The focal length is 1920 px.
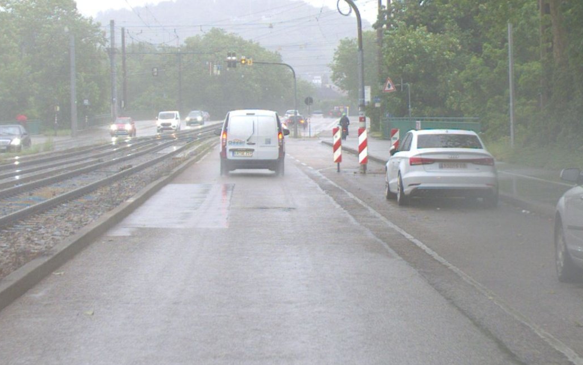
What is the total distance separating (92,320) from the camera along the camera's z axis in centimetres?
1444

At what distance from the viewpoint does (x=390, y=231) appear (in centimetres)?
2635

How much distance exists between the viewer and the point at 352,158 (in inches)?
2244

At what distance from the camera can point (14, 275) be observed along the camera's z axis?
56.2ft

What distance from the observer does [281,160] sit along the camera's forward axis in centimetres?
5121

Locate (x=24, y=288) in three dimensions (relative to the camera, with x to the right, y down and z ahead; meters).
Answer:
(-2.19, 0.86, 15.81)

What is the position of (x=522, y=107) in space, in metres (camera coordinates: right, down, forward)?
(8.73, -2.82, 72.71)

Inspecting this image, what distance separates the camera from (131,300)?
52.1ft

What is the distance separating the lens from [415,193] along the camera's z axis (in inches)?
1371

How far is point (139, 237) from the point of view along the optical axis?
80.3 feet

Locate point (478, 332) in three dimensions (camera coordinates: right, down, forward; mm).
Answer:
(1347, 1070, 13889)

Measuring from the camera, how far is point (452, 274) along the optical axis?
19023 millimetres
